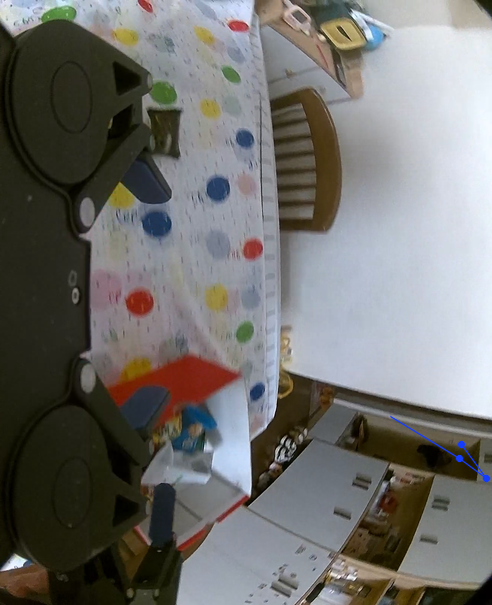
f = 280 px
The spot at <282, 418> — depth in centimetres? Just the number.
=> 223.1
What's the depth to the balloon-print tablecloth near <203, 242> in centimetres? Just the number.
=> 42.1
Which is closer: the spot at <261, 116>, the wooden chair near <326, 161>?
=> spot at <261, 116>
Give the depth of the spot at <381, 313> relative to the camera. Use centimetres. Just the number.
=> 103.4
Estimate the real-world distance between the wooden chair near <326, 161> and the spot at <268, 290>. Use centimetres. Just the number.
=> 44.8
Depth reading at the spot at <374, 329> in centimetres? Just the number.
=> 106.8
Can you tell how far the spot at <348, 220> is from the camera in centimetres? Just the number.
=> 103.9
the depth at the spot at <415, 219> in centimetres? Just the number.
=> 85.6
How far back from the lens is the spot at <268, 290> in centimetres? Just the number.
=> 55.6
